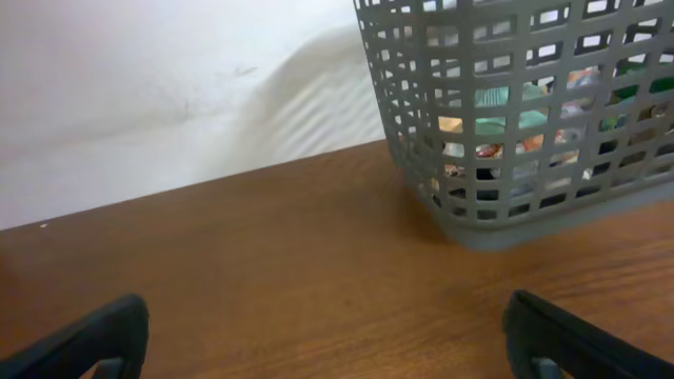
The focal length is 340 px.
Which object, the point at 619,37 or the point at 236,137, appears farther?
the point at 236,137

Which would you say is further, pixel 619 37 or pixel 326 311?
pixel 326 311

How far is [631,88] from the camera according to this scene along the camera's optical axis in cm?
26.8

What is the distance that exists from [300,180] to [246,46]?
22.5cm

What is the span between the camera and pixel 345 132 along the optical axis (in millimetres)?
622

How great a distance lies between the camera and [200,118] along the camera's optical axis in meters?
0.572

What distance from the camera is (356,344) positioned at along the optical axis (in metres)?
0.283

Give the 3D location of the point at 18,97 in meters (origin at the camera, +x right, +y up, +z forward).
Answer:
(-0.487, 0.142, 0.517)

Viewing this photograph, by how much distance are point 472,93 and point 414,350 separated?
20.0 cm

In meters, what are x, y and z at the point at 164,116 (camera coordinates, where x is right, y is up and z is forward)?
(-0.286, 0.122, 0.561)

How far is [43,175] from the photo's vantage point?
57.5 centimetres

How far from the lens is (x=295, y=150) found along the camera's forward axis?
624mm

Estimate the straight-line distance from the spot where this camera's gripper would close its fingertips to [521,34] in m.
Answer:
0.216

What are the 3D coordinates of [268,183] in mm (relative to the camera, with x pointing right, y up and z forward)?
(-116, 11, 570)

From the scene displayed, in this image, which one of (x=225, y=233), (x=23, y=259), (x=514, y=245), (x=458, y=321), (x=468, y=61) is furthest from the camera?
(x=23, y=259)

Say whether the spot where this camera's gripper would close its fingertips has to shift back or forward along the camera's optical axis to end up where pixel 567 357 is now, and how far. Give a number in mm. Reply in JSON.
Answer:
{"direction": "back", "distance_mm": 31}

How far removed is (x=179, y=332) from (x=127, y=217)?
315 millimetres

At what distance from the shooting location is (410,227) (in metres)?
0.401

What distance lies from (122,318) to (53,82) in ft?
2.002

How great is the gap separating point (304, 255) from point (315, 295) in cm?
6.5

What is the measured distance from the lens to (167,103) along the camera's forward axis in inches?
21.80

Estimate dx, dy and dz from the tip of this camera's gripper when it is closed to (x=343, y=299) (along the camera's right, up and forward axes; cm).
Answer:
(0.7, -7.1, 23.1)

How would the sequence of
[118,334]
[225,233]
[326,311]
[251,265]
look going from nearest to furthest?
[118,334], [326,311], [251,265], [225,233]

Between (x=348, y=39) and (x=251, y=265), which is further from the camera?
(x=348, y=39)

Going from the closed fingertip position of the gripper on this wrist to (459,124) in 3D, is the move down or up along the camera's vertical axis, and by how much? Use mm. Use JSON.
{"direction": "up", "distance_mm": 88}

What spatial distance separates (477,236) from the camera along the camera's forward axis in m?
0.340

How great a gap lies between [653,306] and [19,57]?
797 mm
